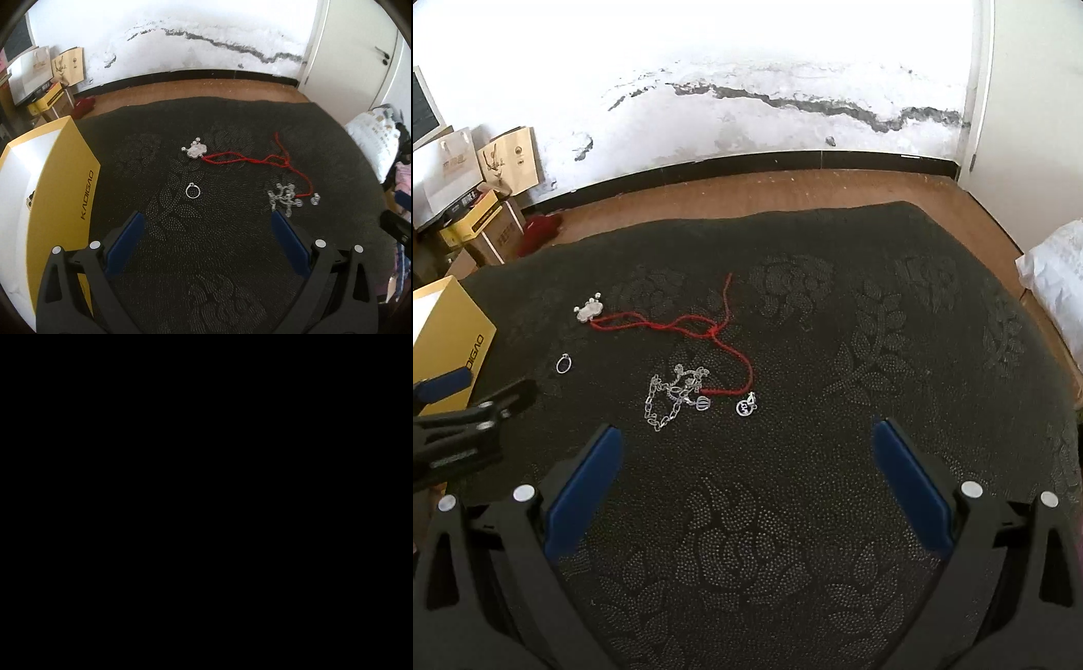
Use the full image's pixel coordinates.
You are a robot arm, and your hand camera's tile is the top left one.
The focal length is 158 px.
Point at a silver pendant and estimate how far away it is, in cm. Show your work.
Position in the image: (196, 150)
Endpoints: (186, 155), (203, 144)
Apparent span = sqrt((203 - 186)^2 + (155 - 144)^2) = 20 px
Actual span: about 3.3 cm
Depth = focal length * actual span / apparent span = 158 * 3.3 / 20 = 26.1 cm
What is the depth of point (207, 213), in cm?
19.4
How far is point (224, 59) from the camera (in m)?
1.223
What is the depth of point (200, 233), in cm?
17.9
